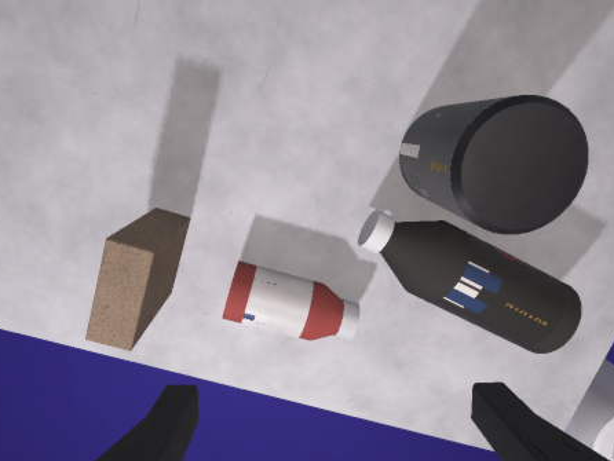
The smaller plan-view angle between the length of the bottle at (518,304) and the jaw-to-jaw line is 27 deg.
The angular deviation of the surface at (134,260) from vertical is 90 deg.
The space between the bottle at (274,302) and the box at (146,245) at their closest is 4.6 cm.
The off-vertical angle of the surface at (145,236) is 0 deg.
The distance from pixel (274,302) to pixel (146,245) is 10.2 cm.
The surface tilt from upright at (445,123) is 0 deg.
